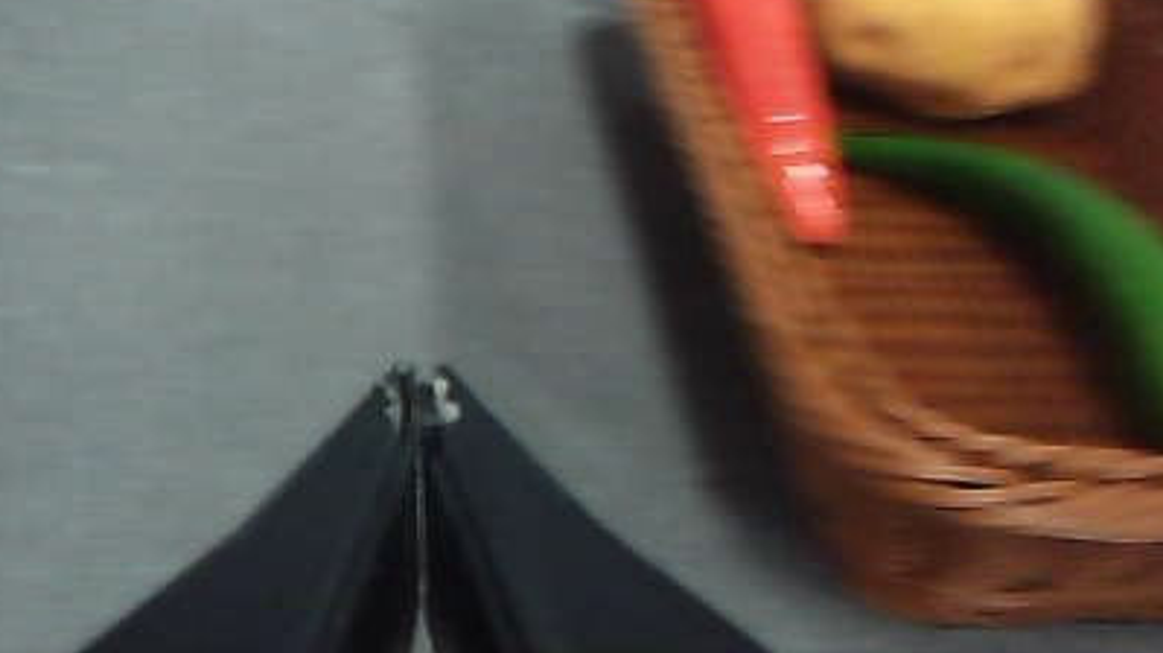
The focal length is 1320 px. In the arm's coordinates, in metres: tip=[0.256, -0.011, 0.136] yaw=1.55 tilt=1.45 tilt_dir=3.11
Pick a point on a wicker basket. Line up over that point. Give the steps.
Wicker basket: at (925, 497)
Going straight down, the gripper lands: below the picture
Offset right in the picture ~ 0.093 m
Offset up in the picture ~ 0.069 m
Picture right, in the arm's axes = (cos(yaw), sin(yaw)) = (cos(1.55), sin(1.55)) = (0.021, 1.000)
Picture up, in the arm's axes = (-sin(yaw), cos(yaw)) = (-1.000, 0.021)
Move = offset right * picture right + offset up * picture up = 0.093 * (0.021, 1.000) + 0.069 * (-1.000, 0.021) = (-0.067, 0.094) m
Goal = tip + move = (0.256, -0.011) + (-0.067, 0.094) = (0.189, 0.083) m
Distance to move = sqrt((-0.067)**2 + 0.094**2) = 0.115 m
Already lined up (within 0.02 m)? 0.115 >= 0.02, so no
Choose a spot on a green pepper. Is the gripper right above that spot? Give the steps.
Green pepper: at (1100, 275)
Going straight down, the gripper lands: below the picture
Offset right in the picture ~ 0.176 m
Offset up in the picture ~ 0.173 m
Picture right, in the arm's axes = (cos(yaw), sin(yaw)) = (cos(1.55), sin(1.55)) = (0.021, 1.000)
Picture up, in the arm's axes = (-sin(yaw), cos(yaw)) = (-1.000, 0.021)
Move = offset right * picture right + offset up * picture up = 0.176 * (0.021, 1.000) + 0.173 * (-1.000, 0.021) = (-0.169, 0.180) m
Goal = tip + move = (0.256, -0.011) + (-0.169, 0.180) = (0.087, 0.169) m
Distance to move = sqrt((-0.169)**2 + 0.180**2) = 0.247 m
Lined up (within 0.02 m)? 0.247 >= 0.02, so no
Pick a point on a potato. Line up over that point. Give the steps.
Potato: at (960, 16)
Going straight down, the gripper lands: below the picture
Offset right in the picture ~ 0.176 m
Offset up in the picture ~ 0.289 m
Picture right, in the arm's axes = (cos(yaw), sin(yaw)) = (cos(1.55), sin(1.55)) = (0.021, 1.000)
Picture up, in the arm's axes = (-sin(yaw), cos(yaw)) = (-1.000, 0.021)
Move = offset right * picture right + offset up * picture up = 0.176 * (0.021, 1.000) + 0.289 * (-1.000, 0.021) = (-0.285, 0.182) m
Goal = tip + move = (0.256, -0.011) + (-0.285, 0.182) = (-0.029, 0.171) m
Distance to move = sqrt((-0.285)**2 + 0.182**2) = 0.338 m
Already lined up (within 0.02 m)? 0.338 >= 0.02, so no
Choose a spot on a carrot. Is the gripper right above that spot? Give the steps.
Carrot: at (756, 27)
Going straight down, the gripper lands: below the picture
Offset right in the picture ~ 0.106 m
Offset up in the picture ~ 0.267 m
Picture right, in the arm's axes = (cos(yaw), sin(yaw)) = (cos(1.55), sin(1.55)) = (0.021, 1.000)
Picture up, in the arm's axes = (-sin(yaw), cos(yaw)) = (-1.000, 0.021)
Move = offset right * picture right + offset up * picture up = 0.106 * (0.021, 1.000) + 0.267 * (-1.000, 0.021) = (-0.265, 0.112) m
Goal = tip + move = (0.256, -0.011) + (-0.265, 0.112) = (-0.009, 0.101) m
Distance to move = sqrt((-0.265)**2 + 0.112**2) = 0.288 m
Lined up (within 0.02 m)? 0.288 >= 0.02, so no
